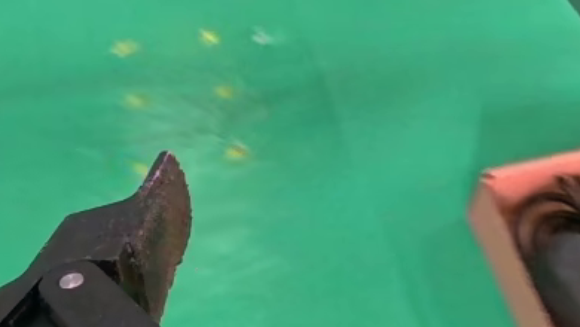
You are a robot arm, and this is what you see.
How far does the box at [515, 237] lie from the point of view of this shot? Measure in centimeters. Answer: ~40.1 centimeters
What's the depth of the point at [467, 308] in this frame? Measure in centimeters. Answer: ~40.1 centimeters
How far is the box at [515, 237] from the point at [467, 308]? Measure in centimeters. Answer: ~5.4 centimeters
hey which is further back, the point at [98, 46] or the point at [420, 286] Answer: The point at [98, 46]
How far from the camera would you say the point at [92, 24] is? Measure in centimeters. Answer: ~53.6 centimeters
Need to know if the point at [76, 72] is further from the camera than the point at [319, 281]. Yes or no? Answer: Yes
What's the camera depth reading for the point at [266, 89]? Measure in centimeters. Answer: ~50.5 centimeters
